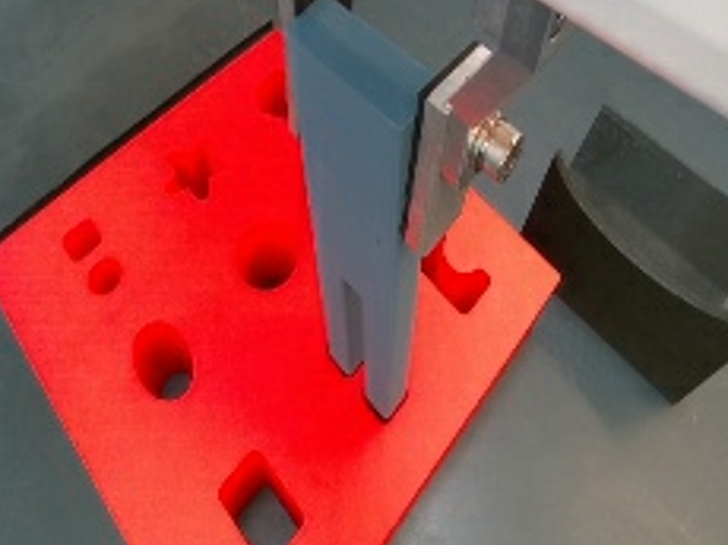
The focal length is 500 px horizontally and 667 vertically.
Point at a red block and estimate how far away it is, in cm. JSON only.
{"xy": [185, 255], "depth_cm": 27.2}
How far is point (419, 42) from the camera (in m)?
0.423
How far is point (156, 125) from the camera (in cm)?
31.0
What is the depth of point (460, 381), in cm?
24.6
